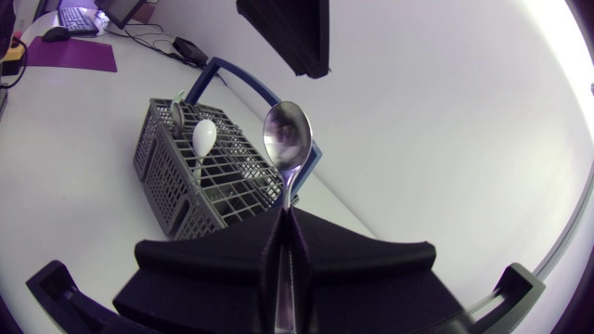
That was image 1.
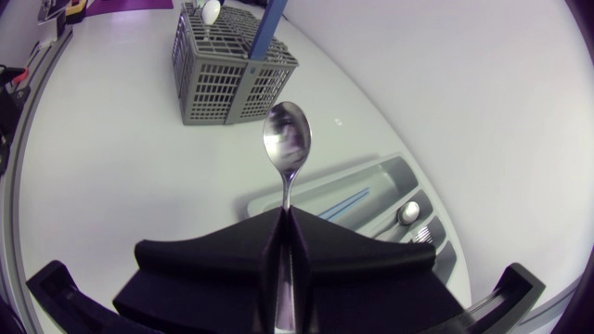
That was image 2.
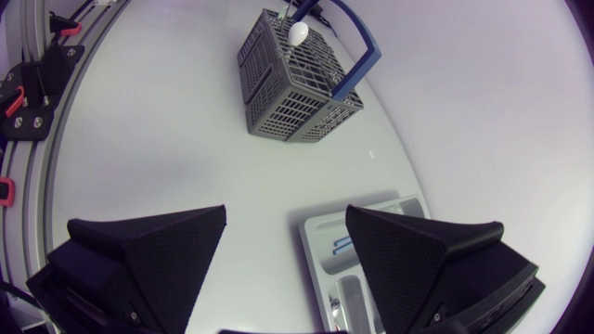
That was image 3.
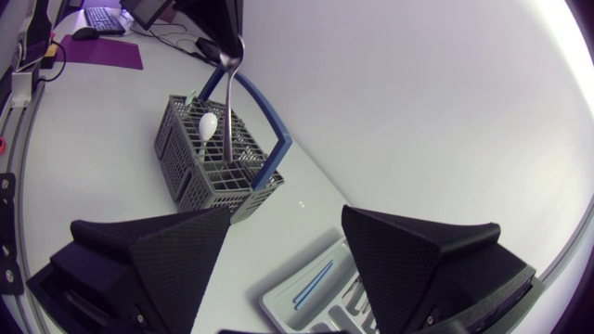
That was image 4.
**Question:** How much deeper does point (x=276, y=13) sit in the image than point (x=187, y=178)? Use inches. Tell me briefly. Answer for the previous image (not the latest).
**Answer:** Point (x=276, y=13) sits 4.0 inches further back.

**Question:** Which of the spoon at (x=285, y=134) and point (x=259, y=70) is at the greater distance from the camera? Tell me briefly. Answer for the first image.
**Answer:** Point (x=259, y=70).

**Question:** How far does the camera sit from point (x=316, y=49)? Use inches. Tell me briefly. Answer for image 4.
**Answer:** Estimated at 31.8 inches.

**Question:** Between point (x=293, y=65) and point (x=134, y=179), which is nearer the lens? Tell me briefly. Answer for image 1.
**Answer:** Point (x=293, y=65), by the look of it.

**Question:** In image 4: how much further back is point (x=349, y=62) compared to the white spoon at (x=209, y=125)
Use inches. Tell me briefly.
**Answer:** About 17.4 inches.

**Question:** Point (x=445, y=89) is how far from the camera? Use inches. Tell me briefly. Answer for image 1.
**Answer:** 21.3 inches.

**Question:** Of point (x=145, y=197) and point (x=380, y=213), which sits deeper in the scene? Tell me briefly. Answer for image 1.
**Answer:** Point (x=380, y=213) is further.

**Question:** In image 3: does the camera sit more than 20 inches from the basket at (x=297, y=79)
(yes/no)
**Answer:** No.

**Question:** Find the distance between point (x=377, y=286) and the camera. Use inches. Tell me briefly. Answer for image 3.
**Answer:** That's 2.8 inches.

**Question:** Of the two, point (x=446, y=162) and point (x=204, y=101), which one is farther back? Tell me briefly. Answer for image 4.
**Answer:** That's point (x=446, y=162).

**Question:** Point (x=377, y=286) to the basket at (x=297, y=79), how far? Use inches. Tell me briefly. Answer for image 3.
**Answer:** roughly 9.1 inches

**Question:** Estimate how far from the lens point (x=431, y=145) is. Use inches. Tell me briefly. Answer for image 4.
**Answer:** Around 23.4 inches.

